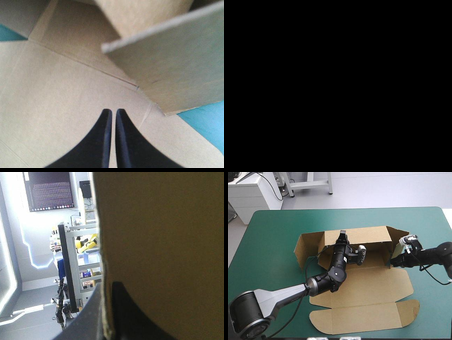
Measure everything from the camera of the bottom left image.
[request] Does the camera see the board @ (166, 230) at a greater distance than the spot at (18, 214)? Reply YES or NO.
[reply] NO.
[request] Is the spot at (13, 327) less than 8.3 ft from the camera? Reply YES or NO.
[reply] NO.
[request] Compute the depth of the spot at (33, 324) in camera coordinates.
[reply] 12 ft.
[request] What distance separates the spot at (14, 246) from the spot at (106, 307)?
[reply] 16 ft.
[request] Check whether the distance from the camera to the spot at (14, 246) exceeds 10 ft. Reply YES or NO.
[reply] YES.
